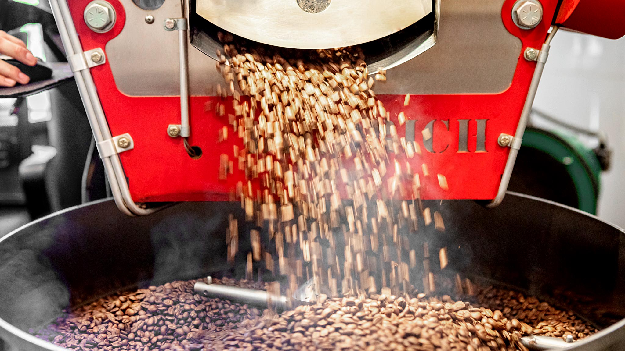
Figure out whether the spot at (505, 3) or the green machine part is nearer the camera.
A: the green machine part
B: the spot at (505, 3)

B

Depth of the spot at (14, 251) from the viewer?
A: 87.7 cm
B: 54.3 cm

B

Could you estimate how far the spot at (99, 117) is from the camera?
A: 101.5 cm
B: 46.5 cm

B

